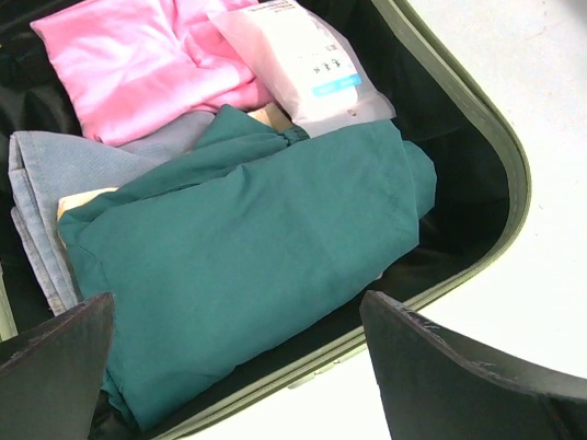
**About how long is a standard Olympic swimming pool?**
50 metres

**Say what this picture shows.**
An open suitcase with folded clothes and a plastic packet inside, seen from above with two dark gripper fingers in view.

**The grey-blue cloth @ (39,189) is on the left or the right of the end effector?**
left

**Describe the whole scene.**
An open case with a black lining and an olive-green rim sits on a pale surface. Inside are teal, pink and grey-blue fabrics, along with a white plastic packet. Two dark gripper fingers reach in from the lower corners.

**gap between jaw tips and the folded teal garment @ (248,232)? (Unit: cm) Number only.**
18.2

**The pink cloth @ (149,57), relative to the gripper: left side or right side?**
left

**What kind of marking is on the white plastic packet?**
Blue printing

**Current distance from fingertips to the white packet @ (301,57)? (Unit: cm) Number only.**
30.4

